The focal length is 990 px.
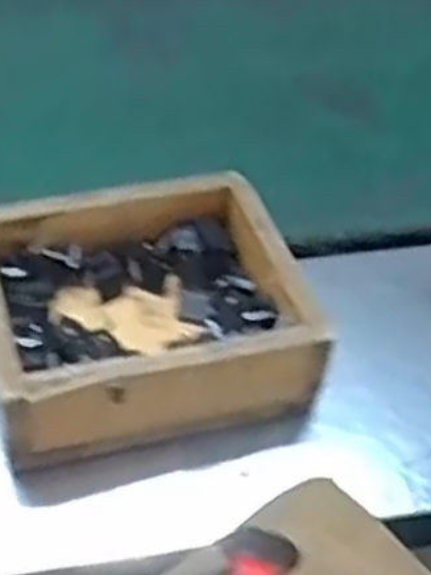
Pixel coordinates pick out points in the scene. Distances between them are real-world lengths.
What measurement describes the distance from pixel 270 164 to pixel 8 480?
0.358 m

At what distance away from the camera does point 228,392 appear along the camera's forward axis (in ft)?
1.747

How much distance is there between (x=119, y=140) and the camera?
845 mm

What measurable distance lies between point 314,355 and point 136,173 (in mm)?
356

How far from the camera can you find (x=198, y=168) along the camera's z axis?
0.815 m

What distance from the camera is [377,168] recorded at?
29.92 inches

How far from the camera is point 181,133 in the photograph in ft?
2.704

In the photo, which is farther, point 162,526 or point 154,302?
point 154,302

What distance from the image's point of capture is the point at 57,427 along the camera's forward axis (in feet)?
1.649

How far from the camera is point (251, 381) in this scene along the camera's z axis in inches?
21.04

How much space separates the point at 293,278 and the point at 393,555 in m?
0.163

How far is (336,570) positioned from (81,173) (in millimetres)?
487

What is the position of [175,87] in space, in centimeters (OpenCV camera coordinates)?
(-3.3, -16.6, 82.8)

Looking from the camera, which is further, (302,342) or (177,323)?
(177,323)

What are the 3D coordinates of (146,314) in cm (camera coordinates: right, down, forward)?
(-4.2, 1.6, 59.8)

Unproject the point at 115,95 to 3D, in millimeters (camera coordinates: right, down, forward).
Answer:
(-86, -163, 845)

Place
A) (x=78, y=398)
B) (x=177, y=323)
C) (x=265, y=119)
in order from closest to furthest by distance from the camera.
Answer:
(x=78, y=398)
(x=177, y=323)
(x=265, y=119)

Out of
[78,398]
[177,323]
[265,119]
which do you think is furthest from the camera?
[265,119]

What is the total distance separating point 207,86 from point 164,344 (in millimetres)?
316

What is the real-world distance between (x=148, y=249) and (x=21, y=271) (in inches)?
3.26

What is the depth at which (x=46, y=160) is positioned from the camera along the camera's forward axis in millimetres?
857

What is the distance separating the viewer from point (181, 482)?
532 millimetres

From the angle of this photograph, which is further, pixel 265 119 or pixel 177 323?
pixel 265 119
